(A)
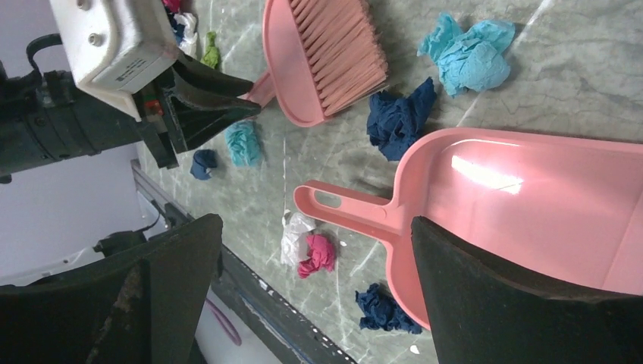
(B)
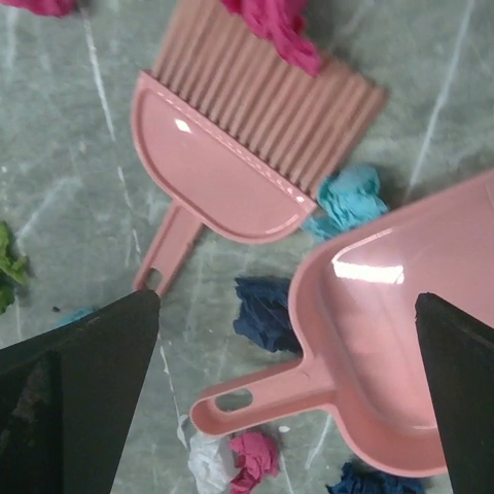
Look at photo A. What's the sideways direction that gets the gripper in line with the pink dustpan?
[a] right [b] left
a
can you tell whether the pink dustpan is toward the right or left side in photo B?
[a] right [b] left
a
